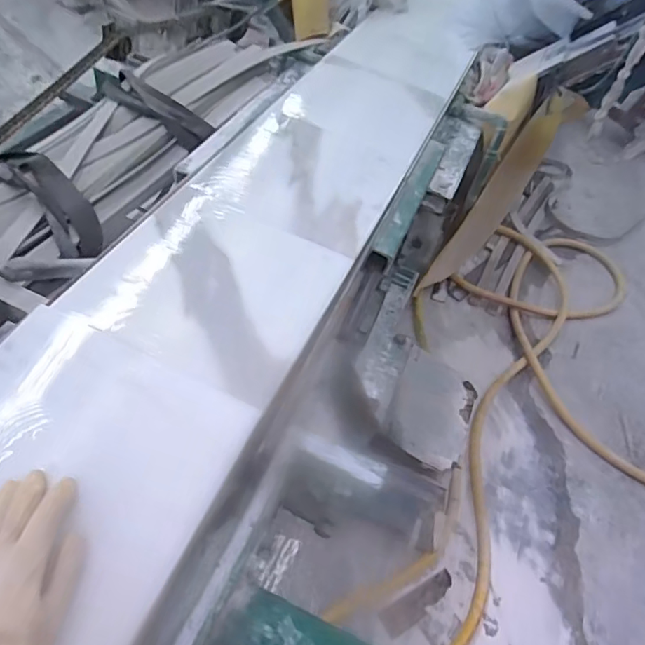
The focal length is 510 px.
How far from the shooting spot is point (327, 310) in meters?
0.725

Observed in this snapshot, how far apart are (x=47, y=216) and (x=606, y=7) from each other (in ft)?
4.177

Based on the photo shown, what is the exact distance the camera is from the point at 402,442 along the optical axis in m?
1.015

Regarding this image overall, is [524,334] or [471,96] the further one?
[524,334]

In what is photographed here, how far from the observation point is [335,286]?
0.746 metres

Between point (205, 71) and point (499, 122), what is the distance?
0.690m

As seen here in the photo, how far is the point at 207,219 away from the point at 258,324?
0.204 m

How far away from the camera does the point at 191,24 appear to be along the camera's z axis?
1.999 meters

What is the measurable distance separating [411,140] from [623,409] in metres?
1.210

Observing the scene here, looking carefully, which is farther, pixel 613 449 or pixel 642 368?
pixel 642 368

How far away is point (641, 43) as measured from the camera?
1035 mm

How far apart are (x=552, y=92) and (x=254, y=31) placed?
4.841ft

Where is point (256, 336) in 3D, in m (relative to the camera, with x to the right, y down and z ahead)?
(-0.086, 0.019, 0.674)

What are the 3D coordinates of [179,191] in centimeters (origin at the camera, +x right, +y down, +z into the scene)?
(-22.5, -20.7, 80.6)

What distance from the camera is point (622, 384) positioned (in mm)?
1718

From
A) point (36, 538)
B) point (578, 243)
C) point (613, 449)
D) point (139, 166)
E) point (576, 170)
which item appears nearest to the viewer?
point (36, 538)

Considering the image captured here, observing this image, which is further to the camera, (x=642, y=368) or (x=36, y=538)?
(x=642, y=368)

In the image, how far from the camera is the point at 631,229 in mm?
2152

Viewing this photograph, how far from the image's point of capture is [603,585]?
131.7cm

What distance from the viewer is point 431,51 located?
127.7 cm

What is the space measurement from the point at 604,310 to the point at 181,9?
2.005 meters

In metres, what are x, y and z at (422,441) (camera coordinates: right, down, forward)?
(0.202, 0.241, 1.036)

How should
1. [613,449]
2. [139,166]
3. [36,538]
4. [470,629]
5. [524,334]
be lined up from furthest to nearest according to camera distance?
1. [524,334]
2. [613,449]
3. [470,629]
4. [139,166]
5. [36,538]
